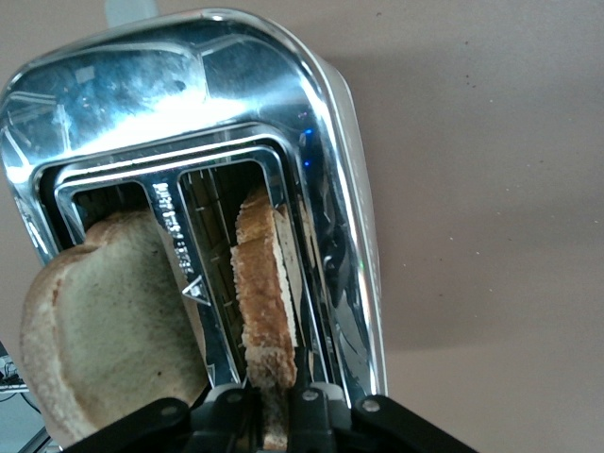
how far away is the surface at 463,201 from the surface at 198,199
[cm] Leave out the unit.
23.8
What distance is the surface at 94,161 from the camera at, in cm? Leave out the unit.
14.8
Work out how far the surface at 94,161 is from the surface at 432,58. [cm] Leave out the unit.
24.9
